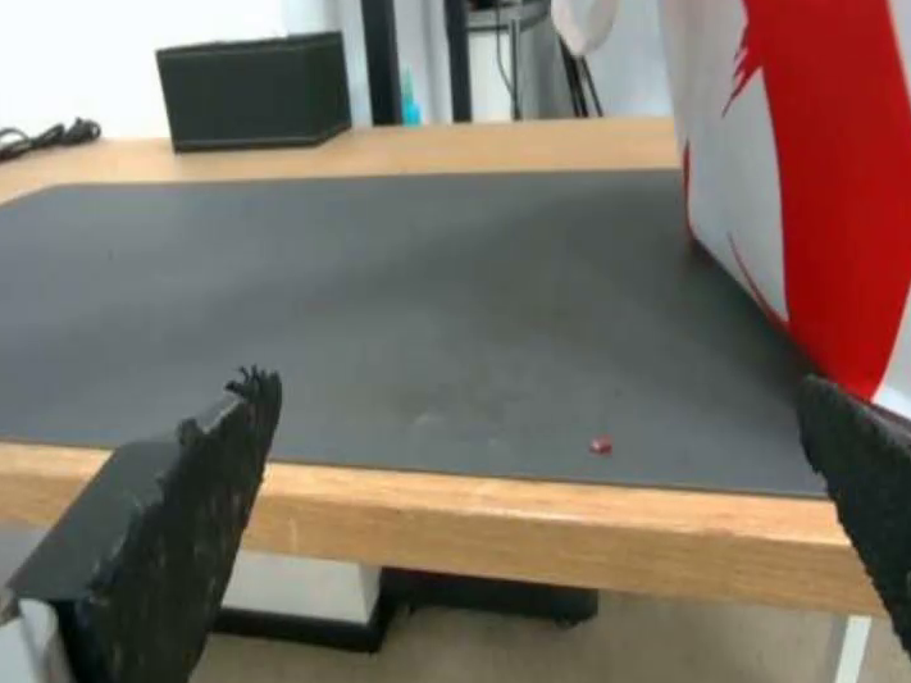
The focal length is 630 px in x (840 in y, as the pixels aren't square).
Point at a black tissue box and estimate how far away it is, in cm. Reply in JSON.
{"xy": [278, 90], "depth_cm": 76.5}
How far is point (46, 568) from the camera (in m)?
0.076
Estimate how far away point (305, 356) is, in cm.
34.0
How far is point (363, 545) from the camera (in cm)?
26.4
